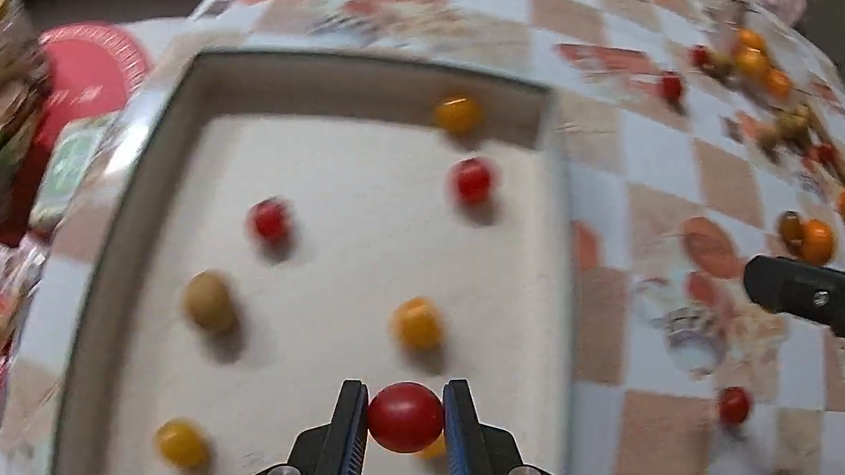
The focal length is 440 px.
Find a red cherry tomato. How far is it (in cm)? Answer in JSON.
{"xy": [407, 415], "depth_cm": 11.2}
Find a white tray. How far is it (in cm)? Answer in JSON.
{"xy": [339, 135], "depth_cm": 23.4}
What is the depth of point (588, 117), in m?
0.259
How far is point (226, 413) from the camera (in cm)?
17.5
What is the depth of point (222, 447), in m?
0.169
